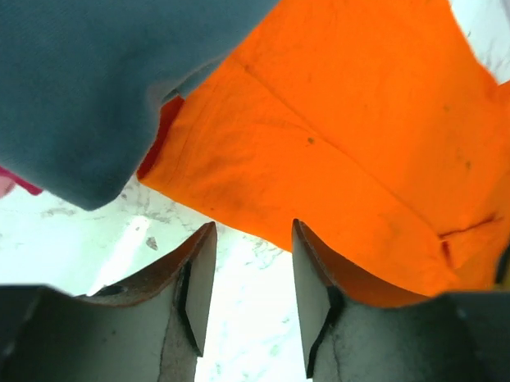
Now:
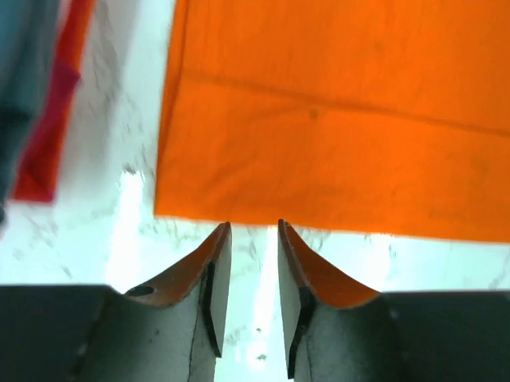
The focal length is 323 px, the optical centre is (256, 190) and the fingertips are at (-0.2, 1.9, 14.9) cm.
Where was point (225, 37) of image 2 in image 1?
[266, 33]
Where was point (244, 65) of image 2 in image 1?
[272, 68]
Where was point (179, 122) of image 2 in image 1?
[200, 93]
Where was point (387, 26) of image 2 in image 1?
[375, 95]
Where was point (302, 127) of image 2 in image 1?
[297, 147]
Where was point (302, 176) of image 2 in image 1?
[283, 192]
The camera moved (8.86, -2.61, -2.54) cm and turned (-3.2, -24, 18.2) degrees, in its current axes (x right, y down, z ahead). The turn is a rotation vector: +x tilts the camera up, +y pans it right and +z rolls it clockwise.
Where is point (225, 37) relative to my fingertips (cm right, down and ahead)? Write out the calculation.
In image 1: (266, 33)
Lens distortion: small
Corrected for the turn = (266, 33) rotated by (3.2, 24, -18.2) degrees = (350, -20)
Shift in x = 350 - 225 = 125 px
Pixels from centre = 350 - 256 = 94 px
Depth = (focal length * move right - pixels from centre * move ahead) / shift = (323 * 8.86 - 94 * (-2.54)) / 125 = (2861.78 - (-238.76)) / 125 = 3100.54 / 125 = 24.8 cm
Right of the camera ≈ -2.4 cm
Down from the camera ≈ -11.9 cm
Offset = (right, down, depth) - fingertips = (-2.4, -11.9, 24.8) - (-0.2, 1.9, 14.9) = (-2.2, -13.8, 9.9) cm
Between the fingers? no
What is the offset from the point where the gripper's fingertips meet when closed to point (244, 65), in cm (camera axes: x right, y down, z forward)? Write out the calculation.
In image 1: (272, 68)
Lens distortion: small
Corrected for the turn = (272, 68) rotated by (3.2, 24, -18.2) degrees = (369, 13)
Shift in x = 369 - 244 = 125 px
Pixels from centre = 369 - 256 = 113 px
Depth = (focal length * move right - pixels from centre * move ahead) / shift = (323 * 8.86 - 113 * (-2.54)) / 125 = (2861.78 - (-287.02)) / 125 = 3148.8 / 125 = 25.2 cm
Right of the camera = (x - centre x) * depth / focal length = (244 - 256) * 25.2 / 323 = -0.9 cm
Down from the camera = (y - centre y) * depth / focal length = (65 - 190) * 25.2 / 323 = -9.8 cm
Offset = (right, down, depth) - fingertips = (-0.9, -9.8, 25.2) - (-0.2, 1.9, 14.9) = (-0.7, -11.7, 10.3) cm
Between the fingers? no
